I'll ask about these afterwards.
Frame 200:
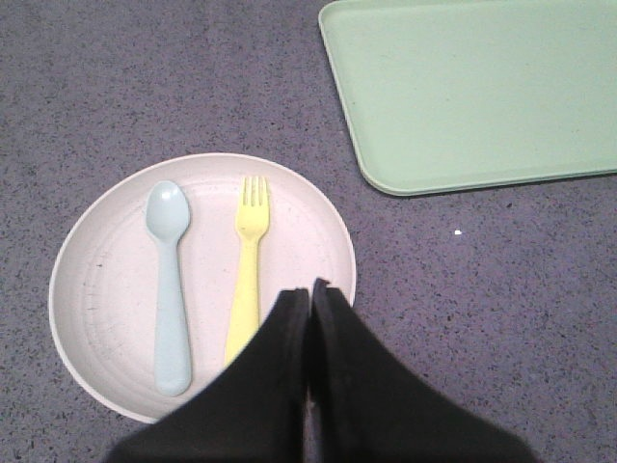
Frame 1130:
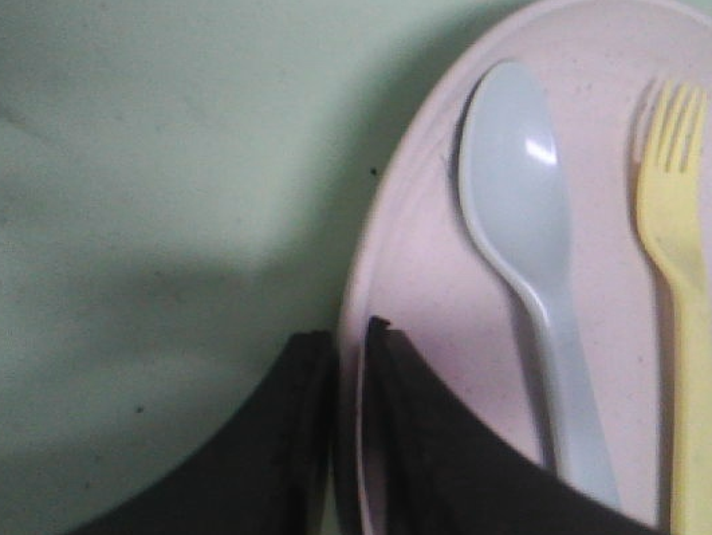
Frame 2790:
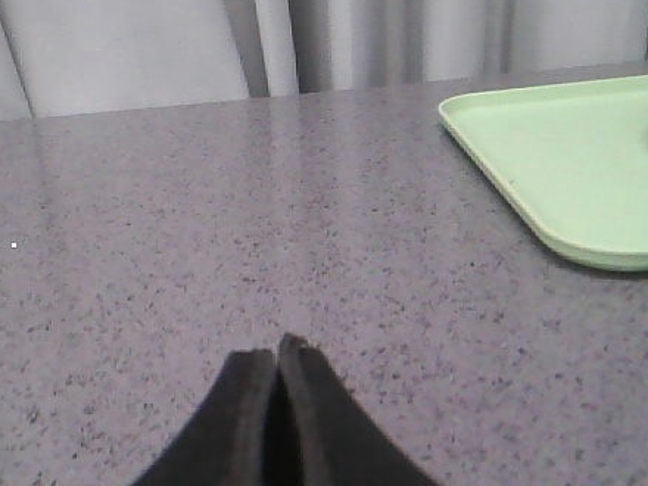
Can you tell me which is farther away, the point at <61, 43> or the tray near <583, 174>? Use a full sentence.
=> Comparing how far the point at <61, 43> and the tray near <583, 174> are from the camera, the farther is the point at <61, 43>.
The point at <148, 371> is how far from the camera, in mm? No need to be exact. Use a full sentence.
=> Looking through the camera, the point at <148, 371> is about 272 mm away.
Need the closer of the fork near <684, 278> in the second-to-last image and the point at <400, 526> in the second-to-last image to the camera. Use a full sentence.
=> Checking the fork near <684, 278> in the second-to-last image against the point at <400, 526> in the second-to-last image, the one with less depth is the point at <400, 526> in the second-to-last image.
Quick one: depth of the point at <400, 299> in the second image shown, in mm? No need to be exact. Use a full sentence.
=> The point at <400, 299> in the second image shown lies at roughly 146 mm from the camera.
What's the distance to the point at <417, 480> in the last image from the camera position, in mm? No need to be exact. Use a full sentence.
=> The distance between the camera and the point at <417, 480> in the last image comes out to 79 mm.
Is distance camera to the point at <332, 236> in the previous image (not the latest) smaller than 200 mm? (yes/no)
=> yes
